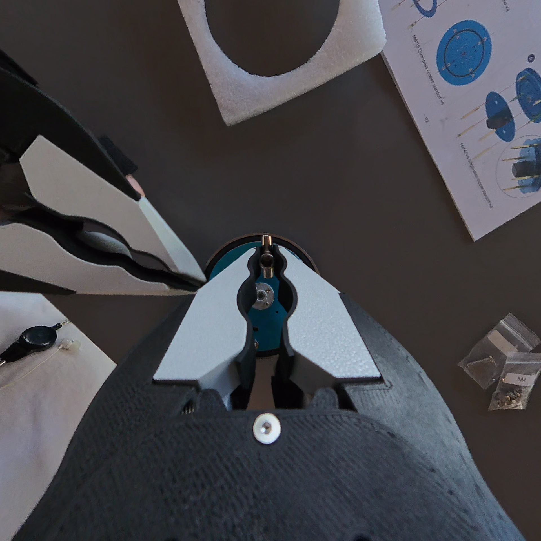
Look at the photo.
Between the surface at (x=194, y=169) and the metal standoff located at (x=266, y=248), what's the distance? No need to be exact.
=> It's about 10 cm.
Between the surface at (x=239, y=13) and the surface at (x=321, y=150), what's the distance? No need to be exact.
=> It's about 11 cm.
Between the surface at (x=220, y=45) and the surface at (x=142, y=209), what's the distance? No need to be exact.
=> It's about 14 cm.
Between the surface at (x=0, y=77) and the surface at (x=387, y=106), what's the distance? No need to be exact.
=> It's about 21 cm.
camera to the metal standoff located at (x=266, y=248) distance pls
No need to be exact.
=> About 13 cm from the camera.
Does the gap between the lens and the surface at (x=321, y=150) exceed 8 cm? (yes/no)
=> yes
